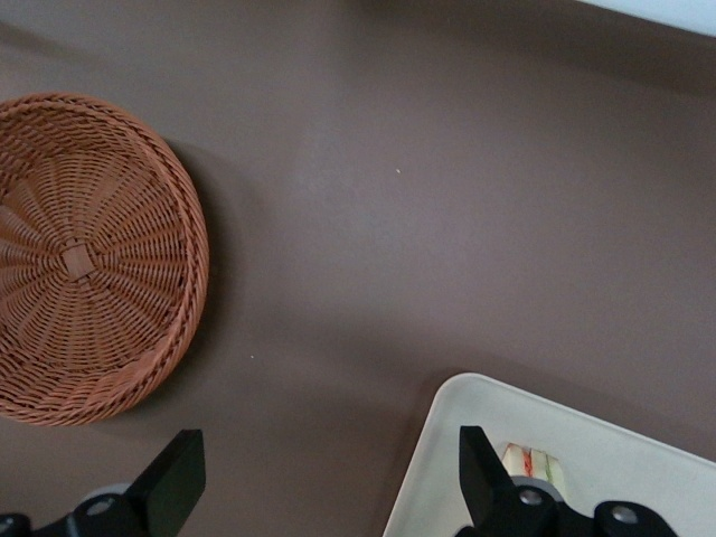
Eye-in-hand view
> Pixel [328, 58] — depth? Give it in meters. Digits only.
0.407
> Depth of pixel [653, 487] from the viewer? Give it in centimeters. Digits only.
37.3
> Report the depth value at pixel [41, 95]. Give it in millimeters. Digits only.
378
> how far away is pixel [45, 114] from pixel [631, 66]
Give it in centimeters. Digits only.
52.1
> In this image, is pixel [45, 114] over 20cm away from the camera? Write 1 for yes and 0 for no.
1
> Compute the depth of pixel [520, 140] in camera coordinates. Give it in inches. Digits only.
15.3
